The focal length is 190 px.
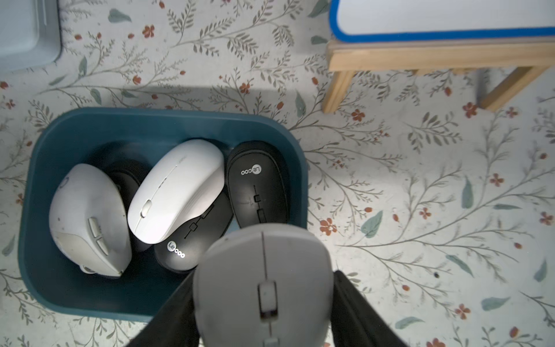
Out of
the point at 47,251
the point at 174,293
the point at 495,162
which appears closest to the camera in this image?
the point at 174,293

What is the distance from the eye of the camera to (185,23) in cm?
24.5

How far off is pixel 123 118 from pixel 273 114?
5.89 inches

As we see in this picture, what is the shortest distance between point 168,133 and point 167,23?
0.144 meters

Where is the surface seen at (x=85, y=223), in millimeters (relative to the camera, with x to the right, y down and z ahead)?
(-152, 41, 161)

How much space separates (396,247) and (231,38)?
0.988 feet

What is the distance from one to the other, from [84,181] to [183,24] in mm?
202

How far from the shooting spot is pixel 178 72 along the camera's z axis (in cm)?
24.1

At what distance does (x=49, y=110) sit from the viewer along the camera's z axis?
24.4cm

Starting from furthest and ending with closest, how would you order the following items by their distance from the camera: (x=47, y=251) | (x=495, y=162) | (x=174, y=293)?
(x=495, y=162) > (x=47, y=251) > (x=174, y=293)

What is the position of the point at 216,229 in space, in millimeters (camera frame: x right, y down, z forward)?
(-54, 57, 200)

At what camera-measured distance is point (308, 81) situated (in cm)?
23.5

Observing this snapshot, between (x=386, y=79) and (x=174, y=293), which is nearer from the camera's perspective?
(x=174, y=293)

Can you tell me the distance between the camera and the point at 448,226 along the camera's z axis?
0.712ft

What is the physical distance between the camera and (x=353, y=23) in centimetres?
13.9

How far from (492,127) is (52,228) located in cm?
45.6

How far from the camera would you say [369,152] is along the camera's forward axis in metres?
0.226

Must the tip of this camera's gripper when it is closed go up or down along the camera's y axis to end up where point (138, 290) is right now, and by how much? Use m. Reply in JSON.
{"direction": "down", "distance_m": 0.057}

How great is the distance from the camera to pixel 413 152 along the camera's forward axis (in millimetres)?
224

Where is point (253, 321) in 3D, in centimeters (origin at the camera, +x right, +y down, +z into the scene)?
(-0.6, 5.9, 8.1)

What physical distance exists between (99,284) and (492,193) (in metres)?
0.423

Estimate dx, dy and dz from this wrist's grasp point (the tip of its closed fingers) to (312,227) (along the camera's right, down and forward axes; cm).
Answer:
(4.9, 1.0, 12.8)

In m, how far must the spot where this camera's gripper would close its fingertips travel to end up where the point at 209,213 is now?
0.125

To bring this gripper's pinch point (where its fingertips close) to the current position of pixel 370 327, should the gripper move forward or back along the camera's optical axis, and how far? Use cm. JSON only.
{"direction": "back", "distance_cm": 3.3}

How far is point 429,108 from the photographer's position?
22.7 centimetres

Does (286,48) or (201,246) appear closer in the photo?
(201,246)
